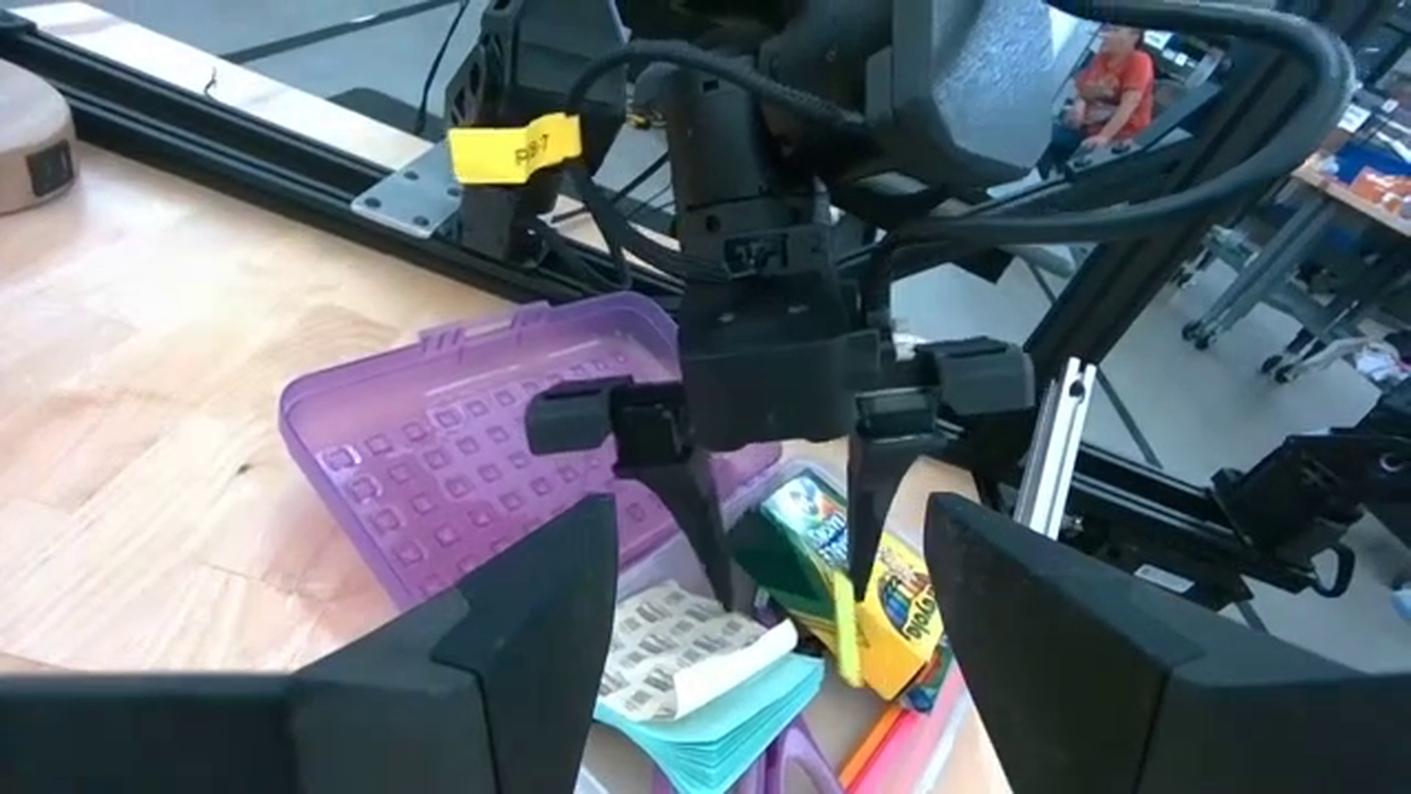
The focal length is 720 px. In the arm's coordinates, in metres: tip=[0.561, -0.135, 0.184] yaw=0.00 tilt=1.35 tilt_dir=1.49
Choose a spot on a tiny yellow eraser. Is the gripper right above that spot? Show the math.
Tiny yellow eraser: at (845, 609)
Spot straight below the gripper: below the image
Offset right in the image ≈ 0.103 m
Offset up in the image ≈ 0.125 m
Image right, in the arm's axes = (cos(yaw), sin(yaw)) = (cos(0.00), sin(0.00)) = (1.000, 0.000)
Image up, in the arm's axes = (-sin(yaw), cos(yaw)) = (0.000, 1.000)
Move = offset right · image right + offset up · image up = 0.103 · (1.000, 0.000) + 0.125 · (0.000, 1.000) = (0.103, 0.125) m
Target = tip + move = (0.561, -0.135) + (0.103, 0.125) = (0.664, -0.010) m
Length of the move = √(0.103² + 0.125²) = 0.162 m
Lined up (within 0.02 m)? 0.162 ≥ 0.02, so no
